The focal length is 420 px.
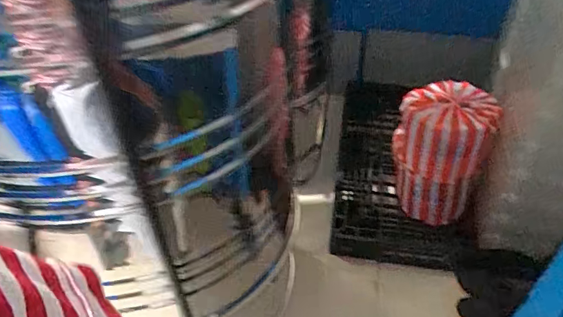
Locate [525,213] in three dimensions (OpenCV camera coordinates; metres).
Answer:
(0.789, 0.177, 1.348)

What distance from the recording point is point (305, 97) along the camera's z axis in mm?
1687

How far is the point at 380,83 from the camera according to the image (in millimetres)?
1982

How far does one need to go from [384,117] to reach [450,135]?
26.33 inches

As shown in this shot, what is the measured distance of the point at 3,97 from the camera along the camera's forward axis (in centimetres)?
63.4

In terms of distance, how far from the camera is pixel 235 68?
2.255 feet

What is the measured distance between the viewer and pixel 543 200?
1302 mm

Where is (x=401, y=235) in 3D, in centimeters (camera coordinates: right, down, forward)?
(48.1, 30.7, 167.8)

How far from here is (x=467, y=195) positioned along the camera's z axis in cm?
152.4

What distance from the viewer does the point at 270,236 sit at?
1.03m

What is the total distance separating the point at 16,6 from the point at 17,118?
189 mm

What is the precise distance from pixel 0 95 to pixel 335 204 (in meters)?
1.36

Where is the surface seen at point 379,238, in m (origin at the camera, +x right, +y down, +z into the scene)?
(0.396, 0.323, 1.693)

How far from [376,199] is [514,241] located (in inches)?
21.04

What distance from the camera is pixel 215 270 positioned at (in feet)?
2.88

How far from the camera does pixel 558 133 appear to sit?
1.18 metres

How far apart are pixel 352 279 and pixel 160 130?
1.07 m

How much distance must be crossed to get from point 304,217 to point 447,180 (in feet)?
1.85

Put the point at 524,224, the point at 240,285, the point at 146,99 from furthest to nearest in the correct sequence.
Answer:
1. the point at 524,224
2. the point at 240,285
3. the point at 146,99

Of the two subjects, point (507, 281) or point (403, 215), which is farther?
point (403, 215)

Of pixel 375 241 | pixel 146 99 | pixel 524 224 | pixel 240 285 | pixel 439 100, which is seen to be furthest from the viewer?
pixel 375 241

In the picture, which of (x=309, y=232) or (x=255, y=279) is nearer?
(x=255, y=279)

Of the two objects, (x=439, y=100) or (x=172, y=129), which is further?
(x=439, y=100)
